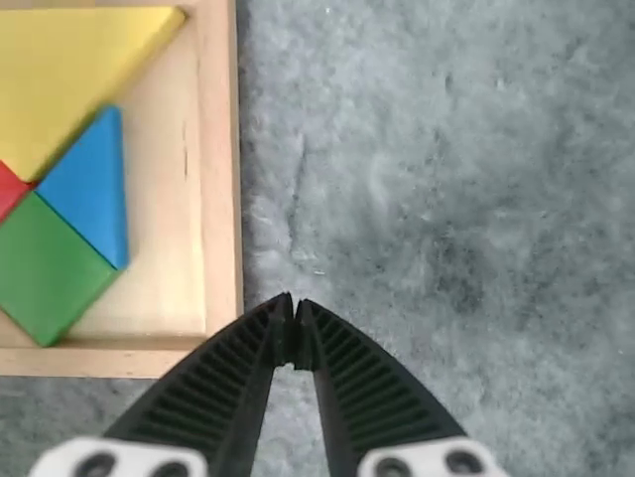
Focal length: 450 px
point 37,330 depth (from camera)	14.9 centimeters
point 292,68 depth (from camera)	13.9 centimeters
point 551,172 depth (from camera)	13.9 centimeters
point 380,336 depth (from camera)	15.0 centimeters
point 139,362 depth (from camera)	14.9 centimeters
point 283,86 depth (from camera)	14.0 centimeters
